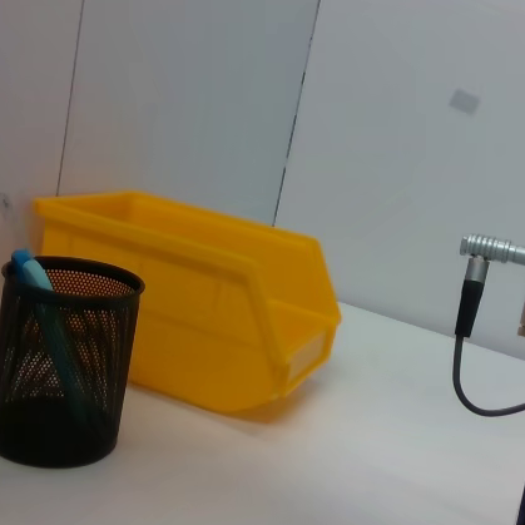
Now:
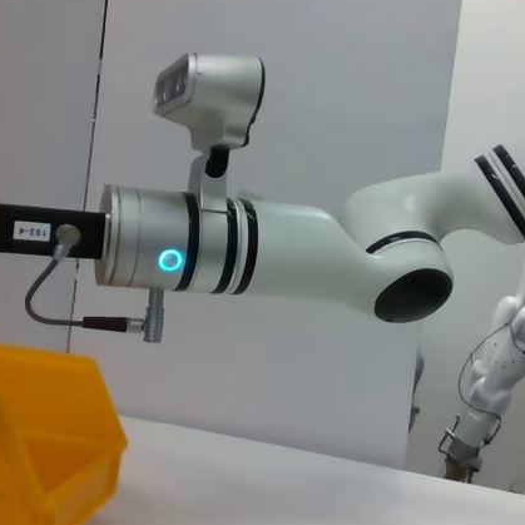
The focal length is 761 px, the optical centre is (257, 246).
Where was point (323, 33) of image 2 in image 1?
out of view
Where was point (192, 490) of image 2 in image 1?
[388, 368]
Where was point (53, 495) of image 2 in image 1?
[288, 351]
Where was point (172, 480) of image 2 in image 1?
[369, 357]
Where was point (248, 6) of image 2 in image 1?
out of view
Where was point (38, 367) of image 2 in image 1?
[269, 242]
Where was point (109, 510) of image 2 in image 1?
[318, 373]
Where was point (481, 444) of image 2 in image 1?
out of view
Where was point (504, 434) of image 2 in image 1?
out of view
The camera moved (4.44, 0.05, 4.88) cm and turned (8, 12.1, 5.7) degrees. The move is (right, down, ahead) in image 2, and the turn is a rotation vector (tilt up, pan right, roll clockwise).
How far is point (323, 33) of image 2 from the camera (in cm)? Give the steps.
Match in image 1: out of view, so can't triangulate
Estimated depth ≈ 83.7 cm
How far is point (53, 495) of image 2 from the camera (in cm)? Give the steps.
Match in image 1: (288, 351)
Lens distortion: small
Without the rotation = (288, 351) rotated by (-8, -12.1, -5.7) degrees = (141, 469)
Parallax in x = 141 - 53 = 88 px
Pixels from centre = 141 - 257 = -116 px
Depth = (focal length · move right - pixels from centre · move ahead) / parallax = (761 · 4.44 - (-116) · 4.88) / 88 = (3378.84 - (-566.08)) / 88 = 3944.92 / 88 = 44.8 cm
